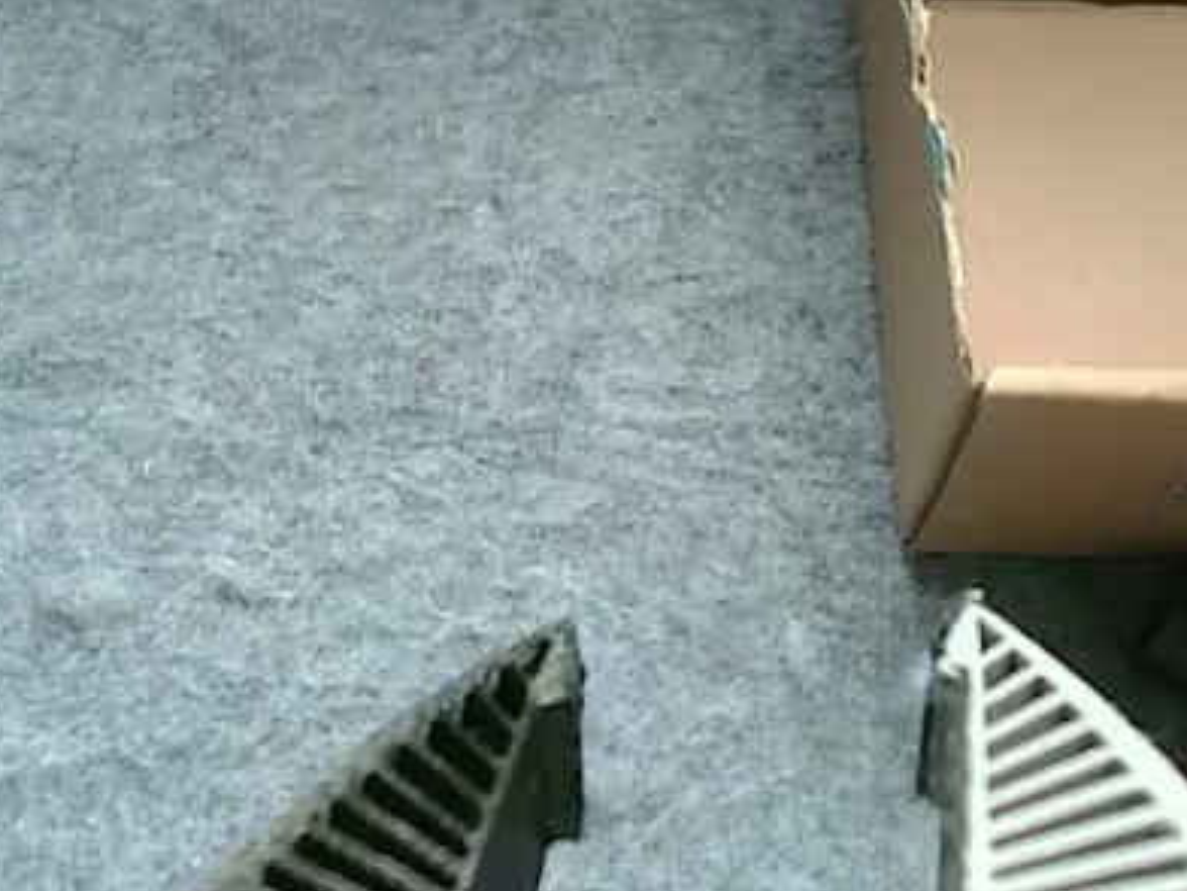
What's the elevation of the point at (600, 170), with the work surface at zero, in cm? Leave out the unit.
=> 0.0
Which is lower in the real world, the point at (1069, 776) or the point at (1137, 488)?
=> point at (1137, 488)
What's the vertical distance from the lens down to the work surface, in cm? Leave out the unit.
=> 19.9
